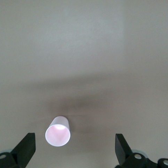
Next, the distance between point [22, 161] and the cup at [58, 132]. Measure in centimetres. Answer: Straight-line distance, point [22, 161] to the cup at [58, 132]: 36.9 cm.
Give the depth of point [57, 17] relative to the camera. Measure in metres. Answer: The range from the camera to point [57, 17] is 0.420 m.
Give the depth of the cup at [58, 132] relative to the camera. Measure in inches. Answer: The distance from the camera to the cup at [58, 132] is 18.7 in.
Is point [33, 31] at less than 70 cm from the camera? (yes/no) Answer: yes
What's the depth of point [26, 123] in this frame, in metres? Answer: In this image, the depth of point [26, 123] is roughly 0.485 m.
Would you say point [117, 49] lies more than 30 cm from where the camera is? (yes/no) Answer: yes
